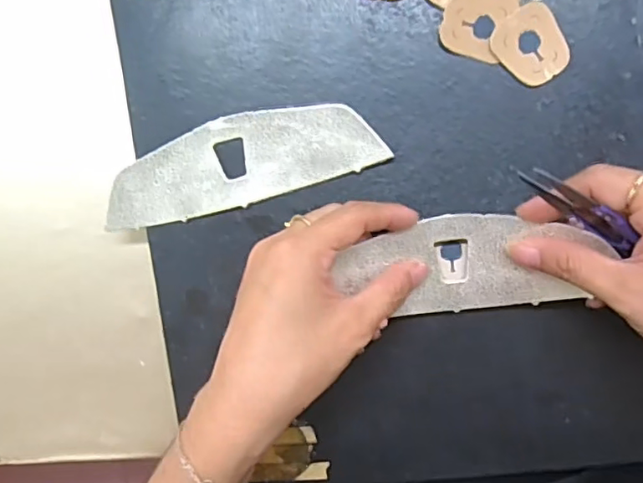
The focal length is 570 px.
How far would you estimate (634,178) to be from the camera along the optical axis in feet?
0.83

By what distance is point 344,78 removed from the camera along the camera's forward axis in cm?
31.6

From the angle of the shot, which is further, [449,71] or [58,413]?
[58,413]

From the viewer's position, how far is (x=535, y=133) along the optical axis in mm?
310

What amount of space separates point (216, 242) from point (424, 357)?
13.5 centimetres

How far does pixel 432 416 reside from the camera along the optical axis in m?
0.33

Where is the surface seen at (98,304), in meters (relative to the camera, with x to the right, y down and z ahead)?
(-0.146, 0.041, 0.363)

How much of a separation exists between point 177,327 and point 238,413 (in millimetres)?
97

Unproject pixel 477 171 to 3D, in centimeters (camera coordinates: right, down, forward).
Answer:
(8.4, -3.8, 31.5)

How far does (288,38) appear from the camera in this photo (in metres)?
0.32

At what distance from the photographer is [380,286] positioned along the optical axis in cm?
28.4

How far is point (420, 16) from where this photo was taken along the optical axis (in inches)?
12.20

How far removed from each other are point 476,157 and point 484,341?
0.330 feet

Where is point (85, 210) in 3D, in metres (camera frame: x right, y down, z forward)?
(-0.155, -0.020, 0.365)

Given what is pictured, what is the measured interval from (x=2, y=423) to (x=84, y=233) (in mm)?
141

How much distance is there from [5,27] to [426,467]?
0.38m

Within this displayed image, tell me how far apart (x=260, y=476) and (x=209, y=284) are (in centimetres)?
11.8

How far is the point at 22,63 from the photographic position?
361mm

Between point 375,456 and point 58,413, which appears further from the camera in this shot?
point 58,413

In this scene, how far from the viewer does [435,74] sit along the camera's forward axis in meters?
0.31
